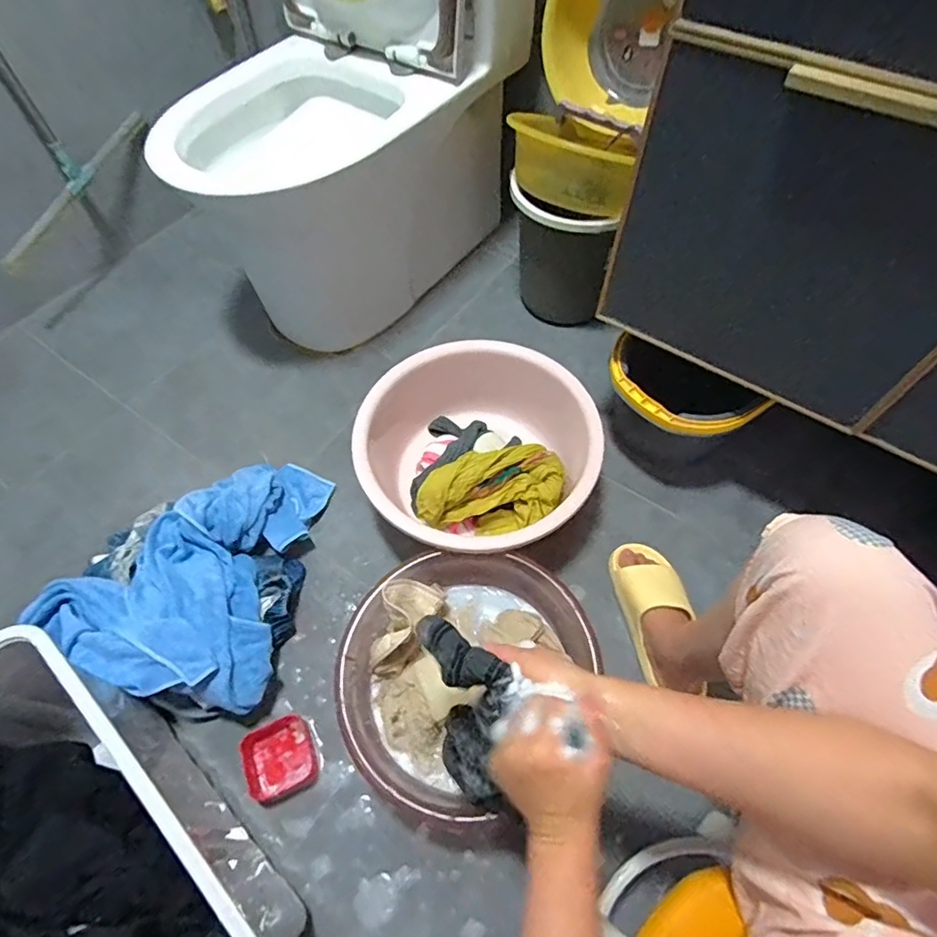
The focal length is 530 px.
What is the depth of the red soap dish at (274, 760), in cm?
76.3
